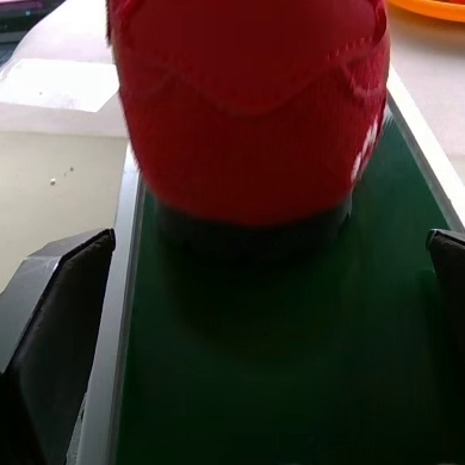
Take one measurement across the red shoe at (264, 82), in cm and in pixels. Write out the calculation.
True size: about 5.2 cm
Edge pixels: (121, 82), (385, 82)
Size in the image = 385 - 121 = 264 px
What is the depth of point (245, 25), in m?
0.075
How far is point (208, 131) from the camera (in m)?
0.088
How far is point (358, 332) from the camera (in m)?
0.097
